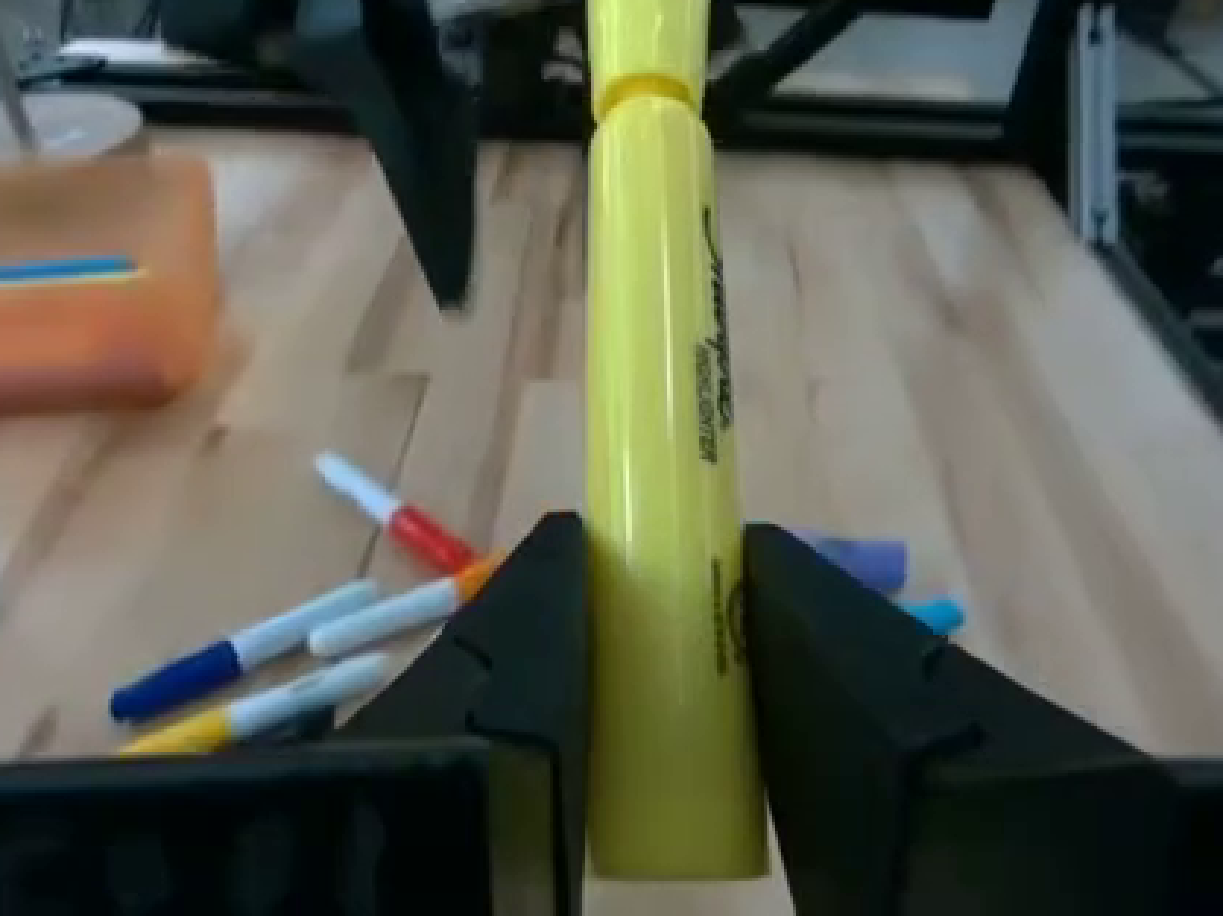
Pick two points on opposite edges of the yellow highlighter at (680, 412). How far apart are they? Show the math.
Real size ≈ 1.6 cm
Opposite edges: (588, 413), (731, 412)
Apparent size = √((731 − 588)² + (413 − 412)²) = 143 px
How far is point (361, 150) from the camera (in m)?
0.64
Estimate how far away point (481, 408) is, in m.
0.42
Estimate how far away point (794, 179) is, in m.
0.62
